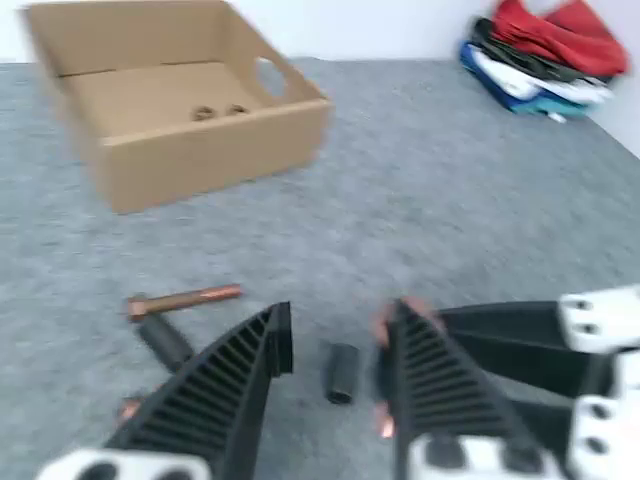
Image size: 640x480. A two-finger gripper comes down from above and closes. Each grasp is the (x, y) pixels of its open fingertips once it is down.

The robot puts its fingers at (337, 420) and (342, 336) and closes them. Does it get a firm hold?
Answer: Yes

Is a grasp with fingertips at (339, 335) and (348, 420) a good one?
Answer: Yes

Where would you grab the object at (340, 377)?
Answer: [[311, 367], [368, 383]]

